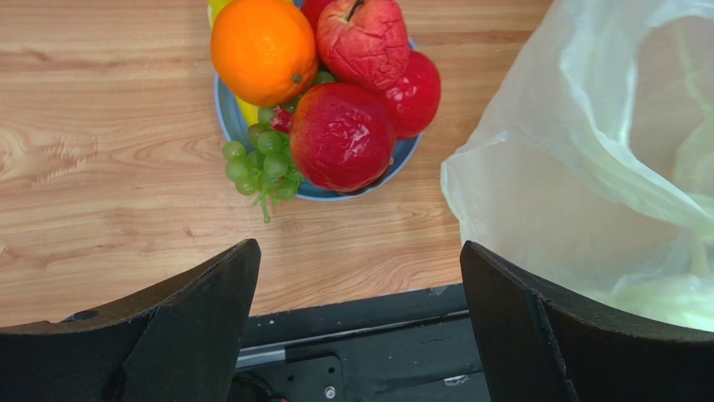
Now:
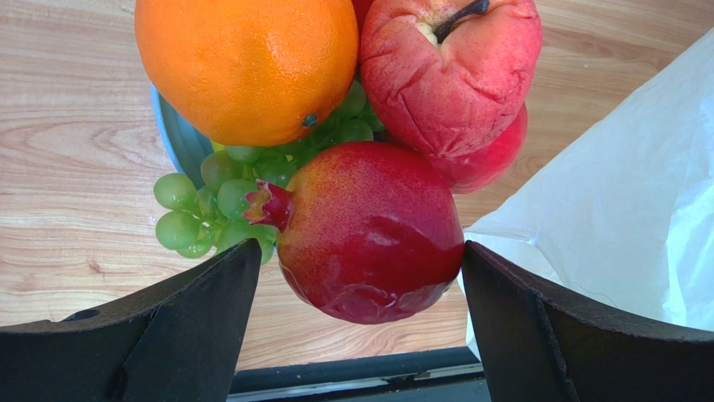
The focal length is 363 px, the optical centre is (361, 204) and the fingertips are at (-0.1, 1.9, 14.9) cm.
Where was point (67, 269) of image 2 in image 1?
[172, 235]
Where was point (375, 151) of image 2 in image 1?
[333, 87]
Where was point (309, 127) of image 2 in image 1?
[297, 84]
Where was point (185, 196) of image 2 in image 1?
[240, 151]
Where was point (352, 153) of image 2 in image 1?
[320, 89]
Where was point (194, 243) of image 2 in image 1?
[247, 179]
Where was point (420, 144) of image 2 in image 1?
[354, 76]
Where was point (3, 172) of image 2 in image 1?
[137, 175]
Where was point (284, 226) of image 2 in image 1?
[289, 131]
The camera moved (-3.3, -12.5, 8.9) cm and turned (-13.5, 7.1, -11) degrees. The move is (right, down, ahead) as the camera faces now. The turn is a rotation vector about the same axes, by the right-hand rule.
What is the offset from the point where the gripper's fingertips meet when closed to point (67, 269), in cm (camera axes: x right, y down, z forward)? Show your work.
Match in image 1: (172, 235)
Lens distortion: small
With the camera's turn undone = (172, 235) rotated by (13.5, -7.1, 11) degrees = (112, 103)
Shift in y = 103 - 269 = -166 px
Pixels from centre = 103 - 204 = -101 px
Depth = (focal length * move down - pixels from centre * move ahead) / shift = (363 * (-12.5) - (-101) * 8.9) / (-166) = (-4537.5 - (-898.9)) / (-166) = -3638.6 / (-166) = 21.9 cm
Right of the camera: about -18.0 cm
Down from the camera: about 4.0 cm
From the fingertips = (right, down, depth) - fingertips = (-18.0, 4.0, 21.9) - (-0.1, 1.9, 14.9) = (-17.9, 2.1, 7.0) cm
Between the fingers? no
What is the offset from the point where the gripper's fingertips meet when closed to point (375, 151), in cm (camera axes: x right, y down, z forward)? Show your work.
Match in image 1: (333, 87)
Lens distortion: small
With the camera's turn undone = (333, 87) rotated by (13.5, -7.1, 11) degrees = (316, -28)
Shift in y = -28 - 151 = -179 px
Pixels from centre = -28 - 204 = -232 px
Depth = (focal length * move down - pixels from centre * move ahead) / shift = (363 * (-12.5) - (-232) * 8.9) / (-179) = (-4537.5 - (-2064.8)) / (-179) = -2472.7 / (-179) = 13.8 cm
Right of the camera = (x - centre x) * depth / focal length = (375 - 361) * 13.8 / 363 = 0.5 cm
Down from the camera = (y - centre y) * depth / focal length = (151 - 204) * 13.8 / 363 = -2.0 cm
From the fingertips = (right, down, depth) - fingertips = (0.5, -2.0, 13.8) - (-0.1, 1.9, 14.9) = (0.6, -3.9, -1.1) cm
Between the fingers? no
